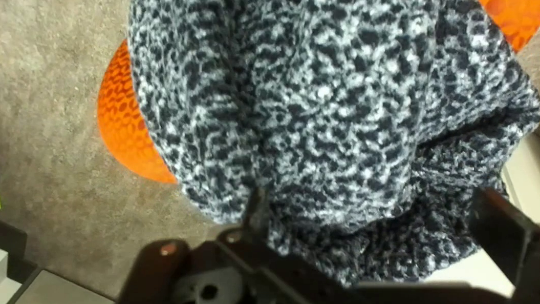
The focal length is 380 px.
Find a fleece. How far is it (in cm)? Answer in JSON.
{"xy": [324, 94], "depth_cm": 23.9}
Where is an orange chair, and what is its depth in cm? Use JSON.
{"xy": [129, 129], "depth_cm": 39.8}
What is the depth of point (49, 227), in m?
2.429
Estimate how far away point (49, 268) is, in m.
2.780
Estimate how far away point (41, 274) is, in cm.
277.6
